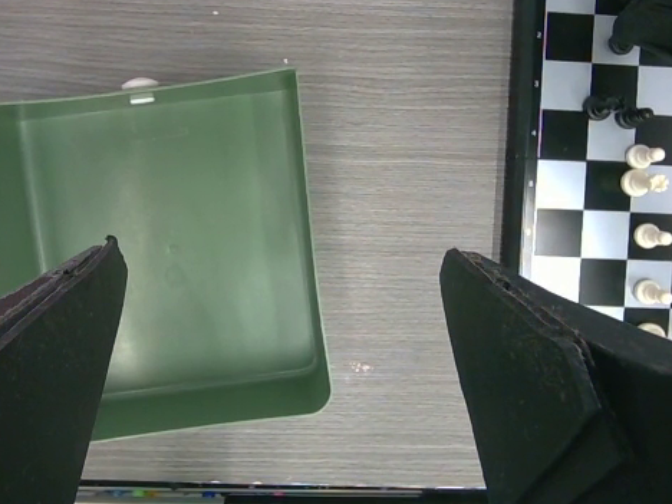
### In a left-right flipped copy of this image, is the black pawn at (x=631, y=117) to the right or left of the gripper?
left

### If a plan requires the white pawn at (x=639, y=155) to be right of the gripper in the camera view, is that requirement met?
yes

